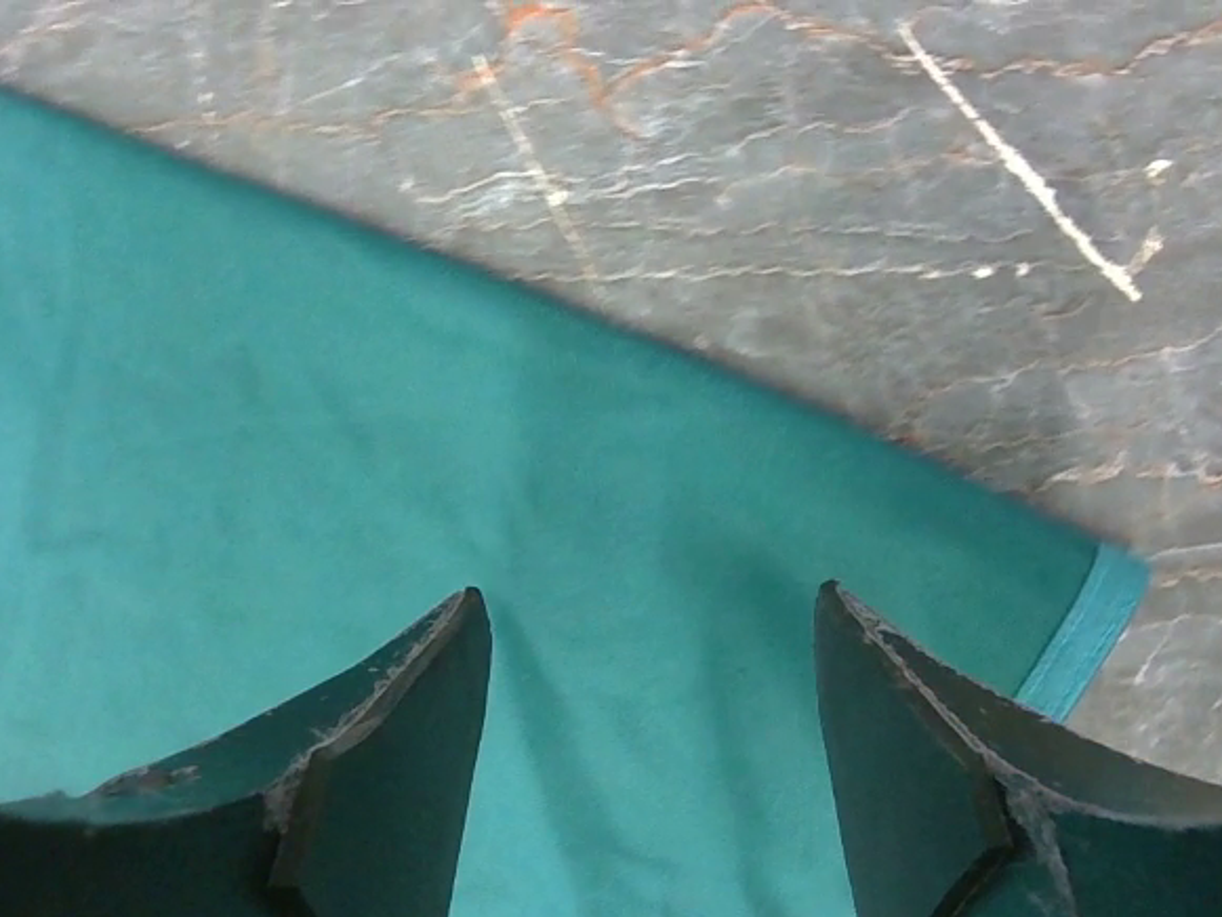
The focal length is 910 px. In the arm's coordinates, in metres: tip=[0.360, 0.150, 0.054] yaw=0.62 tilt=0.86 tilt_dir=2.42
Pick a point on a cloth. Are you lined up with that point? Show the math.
Cloth: at (177, 425)
Going straight down, the gripper lands at: (706, 575)
Offset right in the picture ≈ -0.134 m
Offset up in the picture ≈ 0.033 m
Picture right, in the arm's axes = (cos(yaw), sin(yaw)) = (cos(0.62), sin(0.62)) = (0.814, 0.581)
Picture up, in the arm's axes = (-sin(yaw), cos(yaw)) = (-0.581, 0.814)
Move = offset right * picture right + offset up * picture up = -0.134 * (0.814, 0.581) + 0.033 * (-0.581, 0.814) = (-0.128, -0.051) m
New position = tip + move = (0.360, 0.150) + (-0.128, -0.051) = (0.232, 0.099) m
Distance to move = sqrt((-0.128)^2 + (-0.051)^2) = 0.138 m
Lined up (within 0.02 m)? 0.138 >= 0.02, so no
